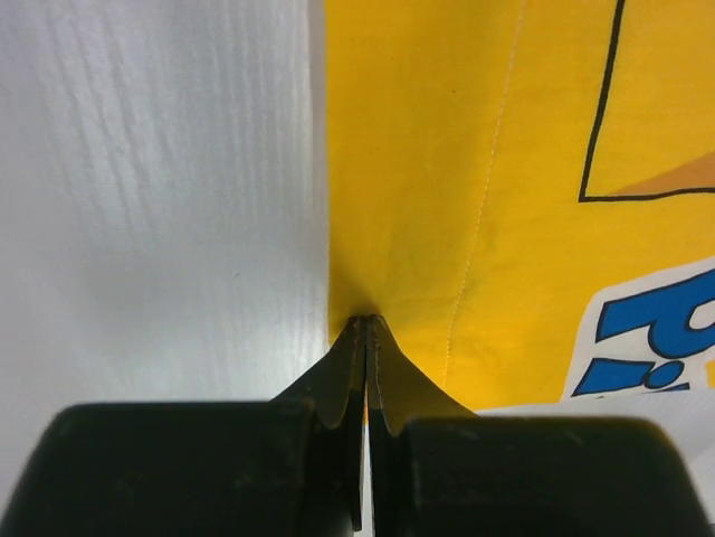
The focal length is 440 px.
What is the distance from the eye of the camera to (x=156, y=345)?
0.472 feet

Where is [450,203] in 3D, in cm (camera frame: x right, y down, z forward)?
(2.5, -1.9, 12.7)

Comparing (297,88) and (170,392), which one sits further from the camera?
(170,392)

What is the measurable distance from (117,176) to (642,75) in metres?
0.134

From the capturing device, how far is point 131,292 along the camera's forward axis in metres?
0.129

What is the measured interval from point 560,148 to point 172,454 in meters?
0.123

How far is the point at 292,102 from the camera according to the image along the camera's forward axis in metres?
0.100

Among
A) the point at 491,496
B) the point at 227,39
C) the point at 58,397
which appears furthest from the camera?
the point at 58,397

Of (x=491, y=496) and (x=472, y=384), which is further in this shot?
(x=472, y=384)

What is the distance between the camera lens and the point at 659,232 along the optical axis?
0.463 ft

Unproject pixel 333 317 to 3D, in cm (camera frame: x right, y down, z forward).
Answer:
(-1.0, 1.6, 14.5)

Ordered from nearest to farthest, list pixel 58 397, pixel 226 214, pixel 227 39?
pixel 227 39, pixel 226 214, pixel 58 397

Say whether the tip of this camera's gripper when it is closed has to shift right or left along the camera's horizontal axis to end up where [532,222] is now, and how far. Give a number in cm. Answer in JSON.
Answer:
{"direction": "right", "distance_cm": 5.1}

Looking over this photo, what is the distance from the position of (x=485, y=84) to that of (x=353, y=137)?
3.5 cm

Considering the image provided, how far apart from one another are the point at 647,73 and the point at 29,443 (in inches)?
9.58

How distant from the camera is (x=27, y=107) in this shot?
3.71 inches

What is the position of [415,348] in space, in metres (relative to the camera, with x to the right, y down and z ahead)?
(0.019, 0.029, 0.159)

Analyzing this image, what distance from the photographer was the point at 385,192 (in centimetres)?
12.1

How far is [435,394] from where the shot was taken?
82mm

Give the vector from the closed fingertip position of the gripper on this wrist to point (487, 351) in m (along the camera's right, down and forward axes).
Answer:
(0.046, 0.012, 0.016)

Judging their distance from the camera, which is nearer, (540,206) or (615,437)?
(615,437)

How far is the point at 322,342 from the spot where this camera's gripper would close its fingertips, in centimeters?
1.7

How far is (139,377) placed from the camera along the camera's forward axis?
0.501 ft

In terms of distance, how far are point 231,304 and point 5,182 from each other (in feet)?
0.211

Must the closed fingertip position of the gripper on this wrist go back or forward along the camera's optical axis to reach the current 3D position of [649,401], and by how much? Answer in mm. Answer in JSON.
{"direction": "forward", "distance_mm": 55}

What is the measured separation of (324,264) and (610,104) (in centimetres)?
9.0

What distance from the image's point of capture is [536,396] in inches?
7.36
